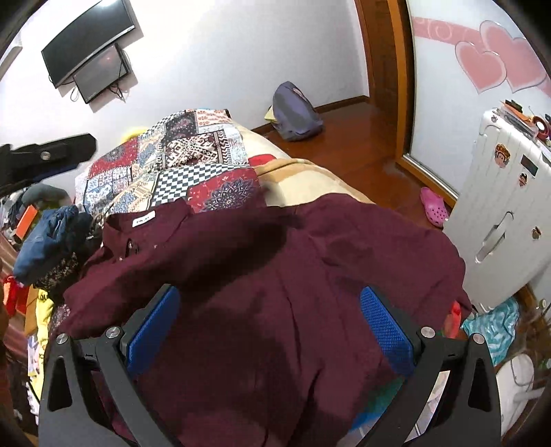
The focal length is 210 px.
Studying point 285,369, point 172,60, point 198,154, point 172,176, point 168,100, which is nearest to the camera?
point 285,369

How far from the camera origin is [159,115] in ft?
4.05

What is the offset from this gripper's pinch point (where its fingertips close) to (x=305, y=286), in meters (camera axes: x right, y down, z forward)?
(0.035, 0.026, 0.085)

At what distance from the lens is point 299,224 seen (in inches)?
11.43

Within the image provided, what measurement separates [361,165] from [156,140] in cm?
110.7

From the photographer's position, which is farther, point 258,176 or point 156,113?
point 156,113

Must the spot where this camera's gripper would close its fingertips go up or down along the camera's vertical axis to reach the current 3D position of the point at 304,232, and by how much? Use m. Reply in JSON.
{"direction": "up", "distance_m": 0.029}

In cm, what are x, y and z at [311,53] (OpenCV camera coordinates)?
(32.9, -143.3, 128.2)

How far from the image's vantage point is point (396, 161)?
1.03 m

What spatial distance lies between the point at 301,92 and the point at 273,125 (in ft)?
1.16

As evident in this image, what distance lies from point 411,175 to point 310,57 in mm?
1238

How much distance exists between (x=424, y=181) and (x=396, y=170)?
0.21 m

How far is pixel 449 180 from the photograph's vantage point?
742 mm

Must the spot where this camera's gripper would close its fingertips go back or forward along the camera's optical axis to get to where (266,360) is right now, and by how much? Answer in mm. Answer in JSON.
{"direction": "forward", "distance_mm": 31}

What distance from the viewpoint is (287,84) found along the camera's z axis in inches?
52.99

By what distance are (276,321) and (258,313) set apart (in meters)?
0.02

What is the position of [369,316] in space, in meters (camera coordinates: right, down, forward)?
(0.053, 0.049, 0.099)

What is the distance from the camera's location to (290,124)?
4.644 feet

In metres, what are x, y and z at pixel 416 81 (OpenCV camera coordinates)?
(0.662, -0.666, 0.619)

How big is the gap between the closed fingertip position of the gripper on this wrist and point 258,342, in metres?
0.08

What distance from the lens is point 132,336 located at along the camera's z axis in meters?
0.06

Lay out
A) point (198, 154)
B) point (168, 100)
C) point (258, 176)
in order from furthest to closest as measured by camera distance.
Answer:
point (168, 100)
point (198, 154)
point (258, 176)

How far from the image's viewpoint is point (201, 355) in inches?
6.53

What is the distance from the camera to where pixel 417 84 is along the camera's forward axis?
24.70 inches

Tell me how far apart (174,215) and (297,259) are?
10.02 inches

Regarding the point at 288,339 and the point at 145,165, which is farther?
the point at 145,165

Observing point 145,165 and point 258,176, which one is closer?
point 258,176
